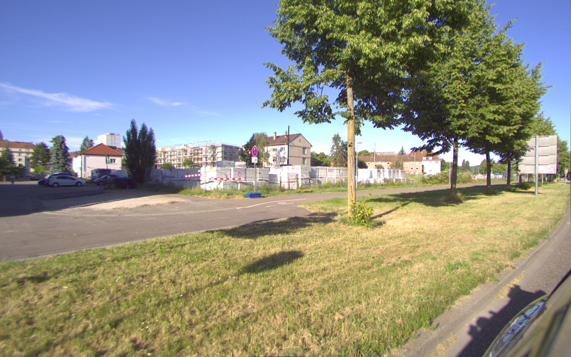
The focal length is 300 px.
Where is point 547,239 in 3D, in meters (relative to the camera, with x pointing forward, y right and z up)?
(6.56, 5.89, -1.38)

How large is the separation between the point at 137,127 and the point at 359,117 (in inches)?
981

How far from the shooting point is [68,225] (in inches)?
352

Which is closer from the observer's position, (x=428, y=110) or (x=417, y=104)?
(x=428, y=110)

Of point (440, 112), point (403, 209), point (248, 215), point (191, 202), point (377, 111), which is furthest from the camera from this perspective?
point (440, 112)

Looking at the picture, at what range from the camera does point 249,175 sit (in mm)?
21710

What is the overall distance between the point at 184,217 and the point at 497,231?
29.7 feet

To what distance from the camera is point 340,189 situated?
965 inches

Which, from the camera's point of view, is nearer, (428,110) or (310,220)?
(310,220)

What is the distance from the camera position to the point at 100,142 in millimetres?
76129

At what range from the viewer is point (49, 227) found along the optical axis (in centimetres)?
844

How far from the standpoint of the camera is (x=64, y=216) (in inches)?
436

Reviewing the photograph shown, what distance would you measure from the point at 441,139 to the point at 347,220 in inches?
458

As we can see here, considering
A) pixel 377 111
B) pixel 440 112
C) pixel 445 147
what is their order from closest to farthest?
pixel 377 111
pixel 440 112
pixel 445 147

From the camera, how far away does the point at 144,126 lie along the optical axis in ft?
93.7

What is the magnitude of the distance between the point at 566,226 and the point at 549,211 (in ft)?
6.94

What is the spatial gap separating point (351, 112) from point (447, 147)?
11757 millimetres

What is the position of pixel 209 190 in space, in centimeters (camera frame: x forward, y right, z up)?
(1872, -457, -94)

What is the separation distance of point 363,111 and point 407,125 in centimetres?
889

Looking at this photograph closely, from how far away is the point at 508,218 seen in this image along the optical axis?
9490 mm

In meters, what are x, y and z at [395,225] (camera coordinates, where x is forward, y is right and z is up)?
(8.51, 3.29, -1.40)

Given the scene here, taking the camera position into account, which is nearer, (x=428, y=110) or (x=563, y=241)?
(x=563, y=241)

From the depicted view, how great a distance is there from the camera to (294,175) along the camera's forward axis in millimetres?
24472
